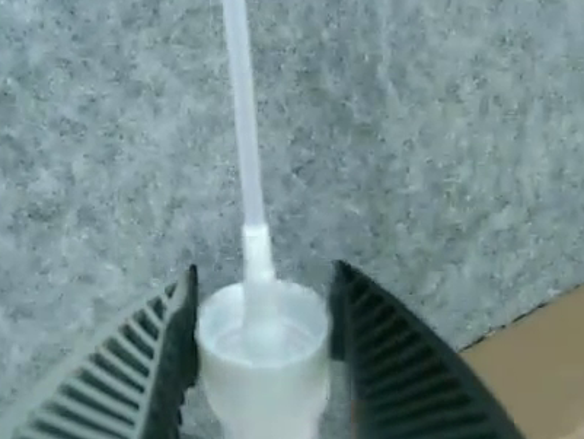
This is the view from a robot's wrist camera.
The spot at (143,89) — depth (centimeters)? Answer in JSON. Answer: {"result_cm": 17.0}
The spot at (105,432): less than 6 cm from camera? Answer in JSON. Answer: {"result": false}
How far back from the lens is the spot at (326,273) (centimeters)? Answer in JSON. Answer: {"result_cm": 20.6}
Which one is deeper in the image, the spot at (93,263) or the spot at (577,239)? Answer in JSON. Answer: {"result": "spot at (577,239)"}
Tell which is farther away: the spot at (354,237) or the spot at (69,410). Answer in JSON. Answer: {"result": "spot at (354,237)"}
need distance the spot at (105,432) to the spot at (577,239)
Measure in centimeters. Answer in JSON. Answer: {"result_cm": 20.9}
